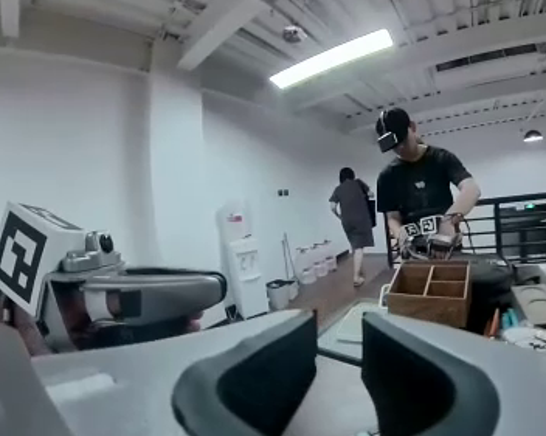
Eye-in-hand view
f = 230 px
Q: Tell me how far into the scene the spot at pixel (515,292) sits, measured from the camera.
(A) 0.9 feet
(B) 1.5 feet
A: B
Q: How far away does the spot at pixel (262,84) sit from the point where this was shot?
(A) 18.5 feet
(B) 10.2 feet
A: B
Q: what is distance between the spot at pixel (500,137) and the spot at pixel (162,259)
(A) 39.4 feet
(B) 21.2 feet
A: B
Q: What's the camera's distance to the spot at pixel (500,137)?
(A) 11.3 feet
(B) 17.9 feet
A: A
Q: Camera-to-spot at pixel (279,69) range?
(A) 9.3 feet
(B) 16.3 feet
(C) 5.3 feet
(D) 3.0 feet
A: A
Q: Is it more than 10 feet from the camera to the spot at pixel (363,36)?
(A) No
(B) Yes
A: A
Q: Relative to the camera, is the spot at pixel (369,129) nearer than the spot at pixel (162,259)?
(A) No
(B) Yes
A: A
